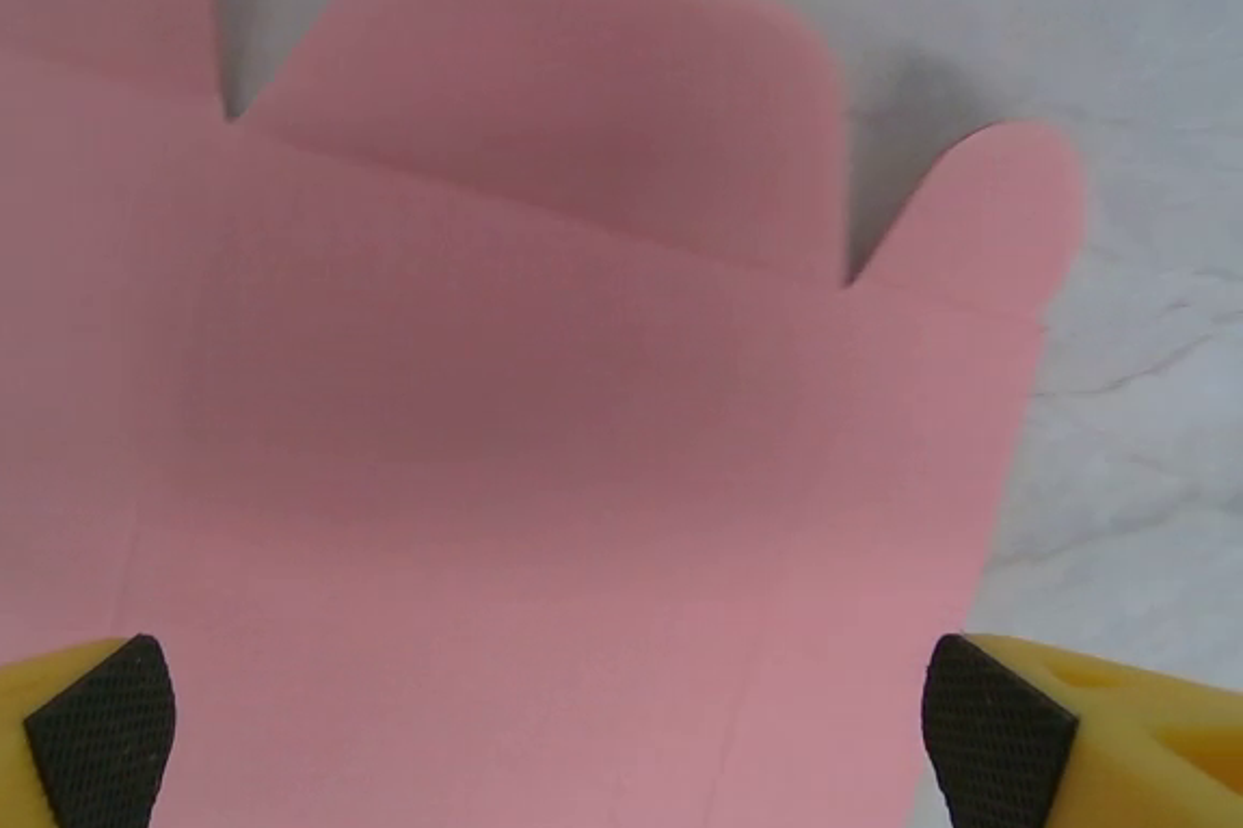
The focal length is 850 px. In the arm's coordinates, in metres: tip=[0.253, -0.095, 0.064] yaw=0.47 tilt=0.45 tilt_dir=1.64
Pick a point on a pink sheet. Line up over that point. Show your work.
Pink sheet: at (452, 390)
Going straight down, the gripper lands at: (490, 566)
Offset right in the picture ≈ -0.006 m
Offset up in the picture ≈ 0.029 m
Picture right, in the arm's axes = (cos(yaw), sin(yaw)) = (cos(0.47), sin(0.47)) = (0.892, 0.453)
Picture up, in the arm's axes = (-sin(yaw), cos(yaw)) = (-0.453, 0.892)
Move = offset right · picture right + offset up · picture up = -0.006 · (0.892, 0.453) + 0.029 · (-0.453, 0.892) = (-0.018, 0.023) m
Goal = tip + move = (0.253, -0.095) + (-0.018, 0.023) = (0.235, -0.072) m
Distance to move = √((-0.018)² + 0.023²) = 0.029 m
Lined up before the move (within 0.02 m)? 0.029 ≥ 0.02, so no
